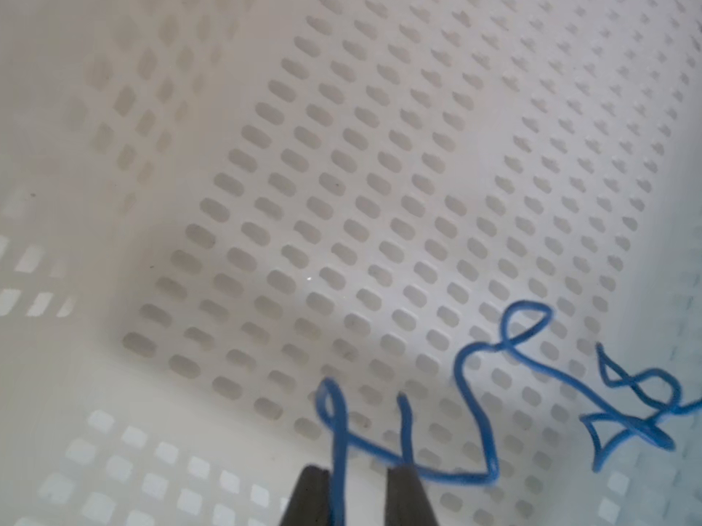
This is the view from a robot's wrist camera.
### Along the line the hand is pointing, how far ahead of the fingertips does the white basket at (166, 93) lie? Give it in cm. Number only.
8.8

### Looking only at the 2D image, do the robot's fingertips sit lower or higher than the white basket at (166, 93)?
lower

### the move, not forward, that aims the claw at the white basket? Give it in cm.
left: 6.0, up: 5.2

